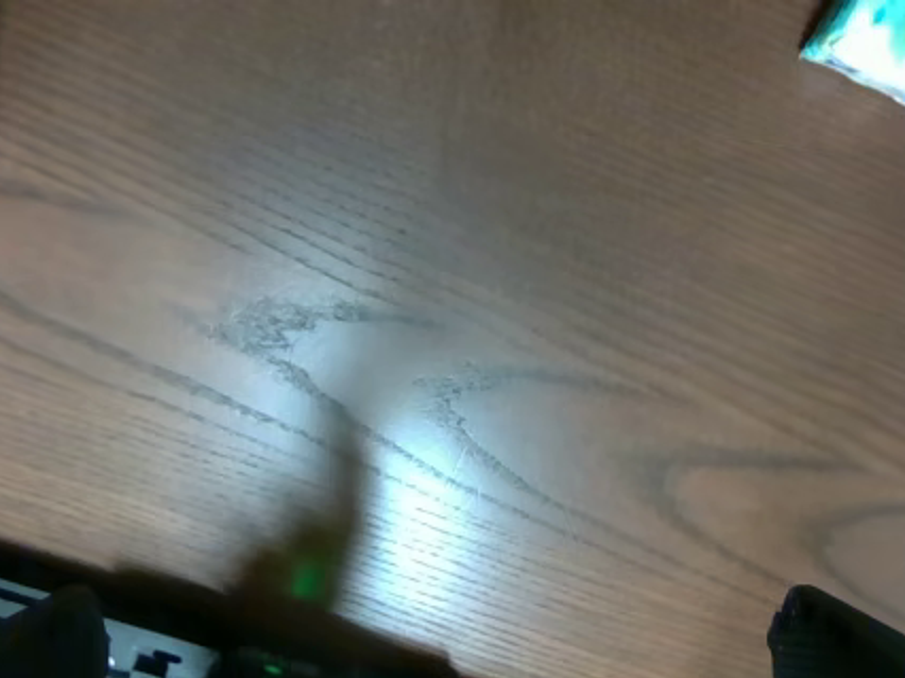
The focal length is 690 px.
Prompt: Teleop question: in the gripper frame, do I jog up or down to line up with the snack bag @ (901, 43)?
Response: For pointing at the snack bag @ (901, 43), the required vertical shift in the end effector's frame is up.

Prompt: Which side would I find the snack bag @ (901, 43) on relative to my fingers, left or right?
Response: The side of the gripper that the snack bag @ (901, 43) is on is the right.

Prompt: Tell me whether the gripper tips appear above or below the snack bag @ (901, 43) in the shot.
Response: In the shot, the gripper tips are below the snack bag @ (901, 43).

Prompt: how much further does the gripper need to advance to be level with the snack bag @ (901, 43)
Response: For the fingertips to be even with the snack bag @ (901, 43), the arm must advance 20.0 centimetres.

